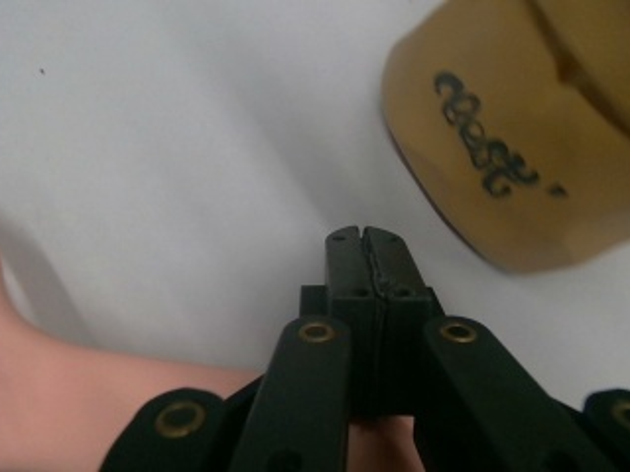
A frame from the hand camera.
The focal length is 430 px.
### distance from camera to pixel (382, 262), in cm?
roughly 8 cm

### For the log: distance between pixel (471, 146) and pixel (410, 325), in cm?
roughly 5 cm

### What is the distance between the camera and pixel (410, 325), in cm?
roughly 7 cm

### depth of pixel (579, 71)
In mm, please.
roughly 72 mm

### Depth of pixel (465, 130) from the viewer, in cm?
roughly 10 cm

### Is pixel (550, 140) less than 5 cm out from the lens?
no

